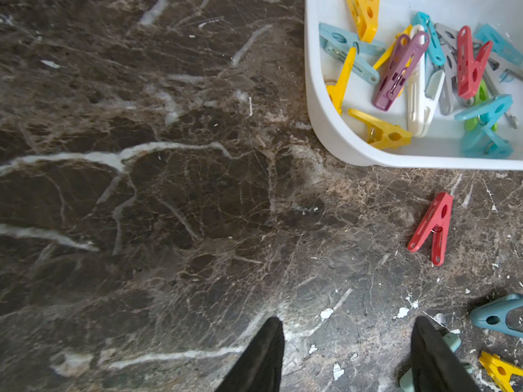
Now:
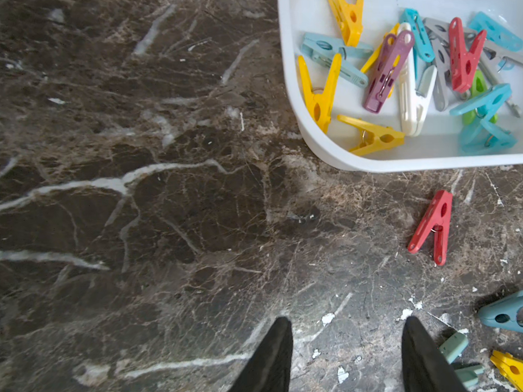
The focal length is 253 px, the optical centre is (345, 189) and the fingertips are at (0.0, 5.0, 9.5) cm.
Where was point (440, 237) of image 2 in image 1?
[439, 238]
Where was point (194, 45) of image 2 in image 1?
[205, 23]
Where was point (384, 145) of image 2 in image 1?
[391, 143]
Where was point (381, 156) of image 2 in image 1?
[390, 151]
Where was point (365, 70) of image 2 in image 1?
[377, 67]
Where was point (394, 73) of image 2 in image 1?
[406, 73]
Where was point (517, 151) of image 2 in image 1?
[515, 158]
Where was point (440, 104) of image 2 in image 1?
[446, 108]
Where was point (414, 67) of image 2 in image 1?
[424, 70]
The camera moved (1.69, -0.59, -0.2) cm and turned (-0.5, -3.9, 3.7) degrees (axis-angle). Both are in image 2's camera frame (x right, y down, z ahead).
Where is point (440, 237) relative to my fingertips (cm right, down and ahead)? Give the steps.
Match in image 1: (439, 238)
Lens distortion: small
Corrected for the turn = (439, 238) rotated by (0.5, 3.9, -3.7) degrees = (462, 230)
Parallax in x = 462 - 440 = 22 px
Pixels from centre = 462 - 345 = 117 px
Depth = (focal length * move right - pixels from centre * move ahead) / parallax = (253 * 1.69 - 117 * (-0.2)) / 22 = (427.57 - (-23.4)) / 22 = 450.97 / 22 = 20.5 cm
Right of the camera ~ 7.7 cm
Down from the camera ~ 3.7 cm
Offset = (right, down, depth) - fingertips = (7.7, 3.7, 20.5) - (0.0, 5.0, 9.5) = (7.7, -1.3, 11.0) cm
Between the fingers? no
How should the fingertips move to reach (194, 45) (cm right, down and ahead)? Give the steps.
Match in image 1: (205, 23)
Lens distortion: small
Corrected for the turn = (205, 23) rotated by (0.5, 3.9, -3.7) degrees = (216, 34)
Parallax in x = 216 - 194 = 22 px
Pixels from centre = 216 - 345 = -129 px
Depth = (focal length * move right - pixels from centre * move ahead) / parallax = (253 * 1.69 - (-129) * (-0.2)) / 22 = (427.57 - 25.8) / 22 = 401.77 / 22 = 18.3 cm
Right of the camera ~ -10.9 cm
Down from the camera ~ -9.8 cm
Offset = (right, down, depth) - fingertips = (-10.9, -9.8, 18.3) - (0.0, 5.0, 9.5) = (-10.9, -14.8, 8.8) cm
Between the fingers? no
